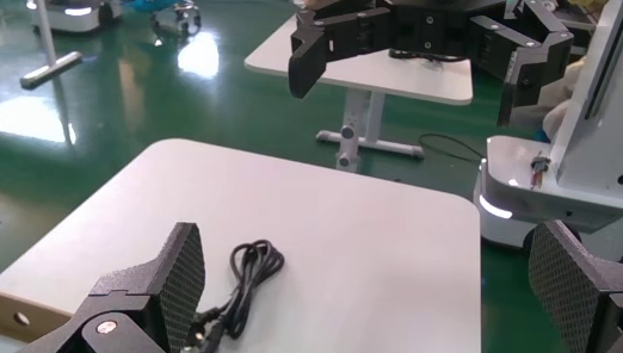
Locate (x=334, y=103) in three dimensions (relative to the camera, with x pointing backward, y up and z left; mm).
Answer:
(-3238, 450, -148)

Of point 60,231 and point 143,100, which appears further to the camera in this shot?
point 143,100

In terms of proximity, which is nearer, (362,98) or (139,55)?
(362,98)

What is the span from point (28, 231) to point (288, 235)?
1.614 m

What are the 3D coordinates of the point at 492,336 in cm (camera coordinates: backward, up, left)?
(-174.9, -55.7, -62.8)

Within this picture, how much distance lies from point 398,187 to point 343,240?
18.9 cm

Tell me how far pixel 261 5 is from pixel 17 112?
286.5cm

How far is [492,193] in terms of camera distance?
6.505ft

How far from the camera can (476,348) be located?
590 mm

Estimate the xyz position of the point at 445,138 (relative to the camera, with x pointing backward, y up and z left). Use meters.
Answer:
(-3.015, 0.217, -0.784)

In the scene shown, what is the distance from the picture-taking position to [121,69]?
345.0cm

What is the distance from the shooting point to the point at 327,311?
631 millimetres

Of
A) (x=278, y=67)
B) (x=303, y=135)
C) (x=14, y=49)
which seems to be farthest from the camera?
(x=14, y=49)

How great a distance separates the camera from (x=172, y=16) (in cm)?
416.6

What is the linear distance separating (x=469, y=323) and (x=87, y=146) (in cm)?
235.4

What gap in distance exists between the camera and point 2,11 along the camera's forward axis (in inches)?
168.47

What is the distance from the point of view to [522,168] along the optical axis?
1996mm

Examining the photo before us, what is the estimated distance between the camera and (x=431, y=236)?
2.549 feet

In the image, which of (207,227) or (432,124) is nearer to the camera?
(207,227)

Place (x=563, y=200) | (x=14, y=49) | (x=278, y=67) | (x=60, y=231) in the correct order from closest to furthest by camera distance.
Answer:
(x=60, y=231)
(x=278, y=67)
(x=563, y=200)
(x=14, y=49)

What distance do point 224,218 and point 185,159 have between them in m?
0.195

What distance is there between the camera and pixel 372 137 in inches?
110.27

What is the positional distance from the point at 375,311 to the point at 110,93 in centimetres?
286.6
